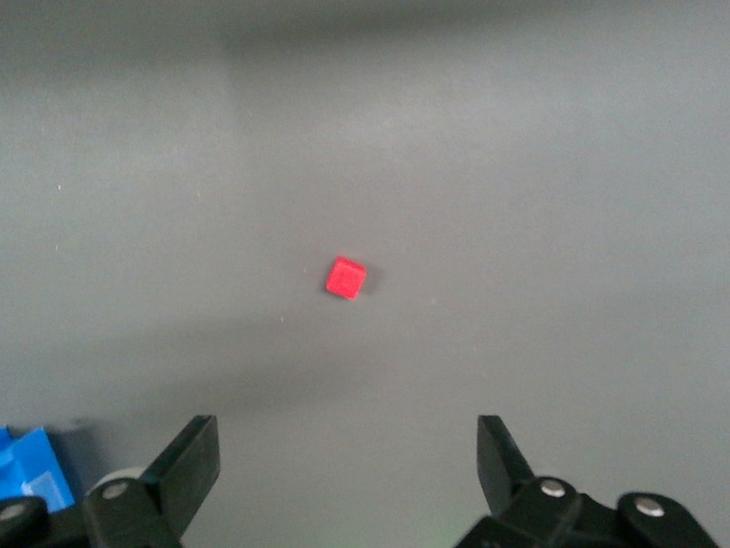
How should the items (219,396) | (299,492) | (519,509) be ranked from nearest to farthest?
(519,509)
(219,396)
(299,492)

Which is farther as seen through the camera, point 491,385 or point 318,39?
point 491,385

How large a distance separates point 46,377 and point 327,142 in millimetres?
449

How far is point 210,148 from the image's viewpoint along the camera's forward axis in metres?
0.499

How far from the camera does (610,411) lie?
2.008ft

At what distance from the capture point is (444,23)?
492 mm

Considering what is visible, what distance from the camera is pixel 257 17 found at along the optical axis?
0.476 m

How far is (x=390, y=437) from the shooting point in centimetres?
59.3

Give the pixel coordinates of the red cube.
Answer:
(347, 279)

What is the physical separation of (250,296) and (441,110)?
31.7cm

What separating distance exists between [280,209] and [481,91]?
0.272m

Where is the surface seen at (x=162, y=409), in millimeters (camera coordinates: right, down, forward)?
(-262, 170, 559)

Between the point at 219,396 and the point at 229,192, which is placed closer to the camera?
the point at 229,192

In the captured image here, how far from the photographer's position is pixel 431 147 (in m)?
0.519

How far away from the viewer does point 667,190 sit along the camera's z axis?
0.552 meters

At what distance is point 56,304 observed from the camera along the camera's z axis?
52.1 centimetres

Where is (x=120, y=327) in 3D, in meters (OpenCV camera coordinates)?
(-0.301, 0.062, 0.533)

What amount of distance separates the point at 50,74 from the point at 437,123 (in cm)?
42.7
